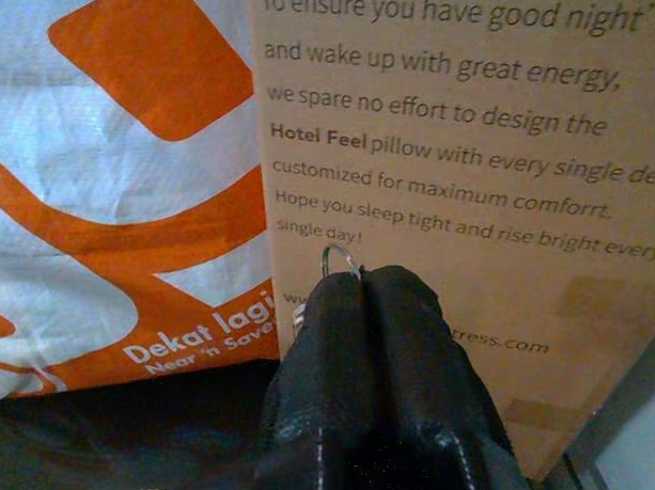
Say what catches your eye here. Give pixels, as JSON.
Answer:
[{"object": "key ring", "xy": [341, 258]}]

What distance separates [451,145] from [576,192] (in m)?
0.044

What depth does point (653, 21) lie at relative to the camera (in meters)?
0.109

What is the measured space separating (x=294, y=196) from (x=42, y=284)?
0.503 ft

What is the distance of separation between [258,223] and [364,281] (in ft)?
0.460

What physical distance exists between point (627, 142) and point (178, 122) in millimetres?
163

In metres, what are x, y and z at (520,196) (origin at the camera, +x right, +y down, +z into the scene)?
(0.066, -0.016, 0.146)

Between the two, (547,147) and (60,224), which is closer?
(547,147)

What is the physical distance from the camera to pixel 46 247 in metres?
0.212

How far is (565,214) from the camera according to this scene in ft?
0.480

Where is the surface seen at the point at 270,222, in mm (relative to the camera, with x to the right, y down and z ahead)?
(-25, -10, 186)

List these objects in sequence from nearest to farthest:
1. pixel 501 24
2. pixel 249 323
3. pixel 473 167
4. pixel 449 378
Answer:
pixel 449 378 → pixel 501 24 → pixel 473 167 → pixel 249 323

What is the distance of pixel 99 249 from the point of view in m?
0.214

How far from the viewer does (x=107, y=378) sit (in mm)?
278

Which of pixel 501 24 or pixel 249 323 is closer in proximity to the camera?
pixel 501 24

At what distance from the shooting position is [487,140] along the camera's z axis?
0.137 m

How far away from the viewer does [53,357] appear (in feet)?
0.846

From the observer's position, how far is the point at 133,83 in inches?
6.60
